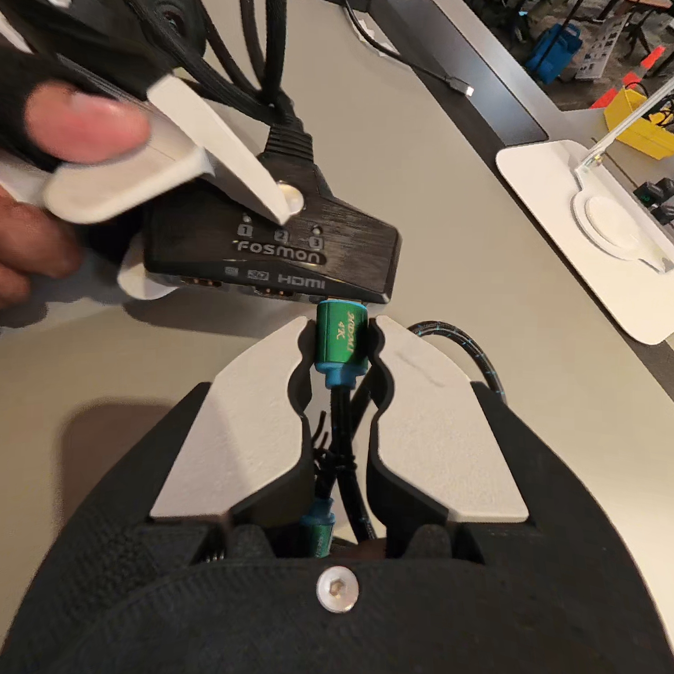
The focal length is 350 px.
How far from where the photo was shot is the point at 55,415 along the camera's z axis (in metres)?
0.16

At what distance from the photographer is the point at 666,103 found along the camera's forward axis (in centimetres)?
139.3

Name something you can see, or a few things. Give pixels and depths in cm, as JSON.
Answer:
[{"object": "grey table", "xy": [448, 288], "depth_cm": 25.8}, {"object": "green plug", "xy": [341, 342], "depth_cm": 12.4}]

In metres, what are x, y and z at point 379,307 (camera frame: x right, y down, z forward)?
(0.028, -0.019, 0.233)

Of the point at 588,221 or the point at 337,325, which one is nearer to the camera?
the point at 337,325

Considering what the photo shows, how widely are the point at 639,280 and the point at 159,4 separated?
16.15 inches

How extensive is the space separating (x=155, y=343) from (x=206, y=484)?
135 millimetres

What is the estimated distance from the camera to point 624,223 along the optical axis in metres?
0.35

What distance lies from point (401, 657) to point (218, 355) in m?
0.17

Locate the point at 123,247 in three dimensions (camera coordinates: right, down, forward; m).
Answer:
(-0.095, -0.039, 0.161)

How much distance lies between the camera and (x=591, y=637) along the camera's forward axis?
4.6cm

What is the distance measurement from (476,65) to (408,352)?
47.9 cm

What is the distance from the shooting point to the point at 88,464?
15.3 cm

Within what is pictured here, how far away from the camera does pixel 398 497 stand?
68 mm

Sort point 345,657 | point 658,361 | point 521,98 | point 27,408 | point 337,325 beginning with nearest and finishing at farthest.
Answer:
1. point 345,657
2. point 337,325
3. point 27,408
4. point 658,361
5. point 521,98

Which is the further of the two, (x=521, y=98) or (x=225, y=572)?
(x=521, y=98)

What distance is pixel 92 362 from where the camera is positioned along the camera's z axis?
0.17 meters

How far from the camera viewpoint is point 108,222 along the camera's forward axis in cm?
15.6
